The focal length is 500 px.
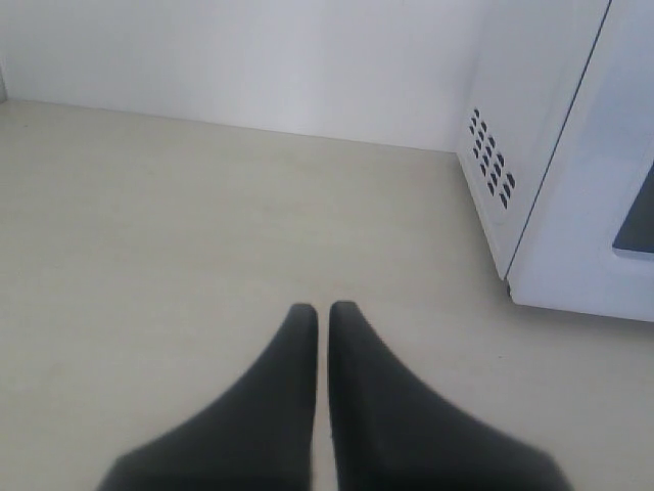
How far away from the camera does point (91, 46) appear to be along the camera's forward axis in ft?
2.060

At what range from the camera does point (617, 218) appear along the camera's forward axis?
1.078ft

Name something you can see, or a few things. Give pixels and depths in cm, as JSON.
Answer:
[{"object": "pale tabletop", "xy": [154, 224], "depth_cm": 47.5}, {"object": "microwave", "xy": [516, 82], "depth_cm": 46.1}]

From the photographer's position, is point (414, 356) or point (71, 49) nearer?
point (414, 356)

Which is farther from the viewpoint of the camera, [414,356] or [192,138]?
[192,138]

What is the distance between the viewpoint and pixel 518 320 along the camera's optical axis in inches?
16.48

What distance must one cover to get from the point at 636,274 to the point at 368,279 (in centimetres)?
20.0

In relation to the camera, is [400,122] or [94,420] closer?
[94,420]

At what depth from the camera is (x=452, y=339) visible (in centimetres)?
39.4

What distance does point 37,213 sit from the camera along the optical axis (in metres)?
0.469

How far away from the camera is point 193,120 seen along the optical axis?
67.7 centimetres

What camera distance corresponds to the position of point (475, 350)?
1.268ft

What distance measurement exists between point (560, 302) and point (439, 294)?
0.096 meters

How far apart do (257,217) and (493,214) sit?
23.1cm

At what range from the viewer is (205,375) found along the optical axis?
1.107ft

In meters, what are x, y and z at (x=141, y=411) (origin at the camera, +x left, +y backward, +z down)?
(0.112, -0.310, 0.115)

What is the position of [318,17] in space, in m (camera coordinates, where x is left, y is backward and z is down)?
(0.008, -0.593, -0.240)

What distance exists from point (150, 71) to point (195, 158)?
14.2cm
